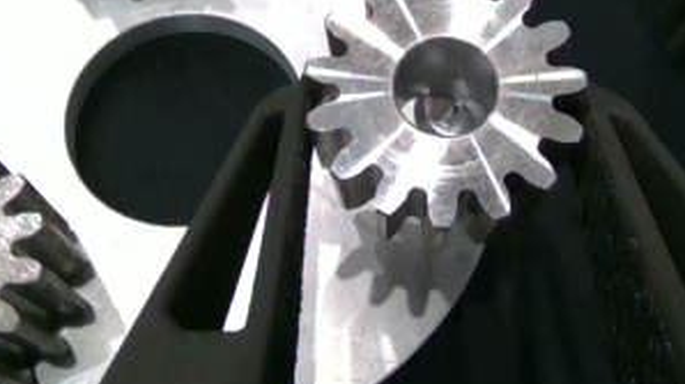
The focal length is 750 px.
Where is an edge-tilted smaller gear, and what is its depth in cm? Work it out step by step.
Pixel: (435, 113)
Edges: (325, 90), (555, 108)
Apparent size = sqrt((555 - 325)**2 + (108 - 90)**2) = 231 px
Real size ~ 3.4 cm
Distance from the camera = focal length * real size / apparent size = 750 * 3.4 / 231 = 11.0 cm
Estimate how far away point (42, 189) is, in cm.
14.8
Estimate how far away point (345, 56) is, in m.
0.113
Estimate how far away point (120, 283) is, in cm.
13.9
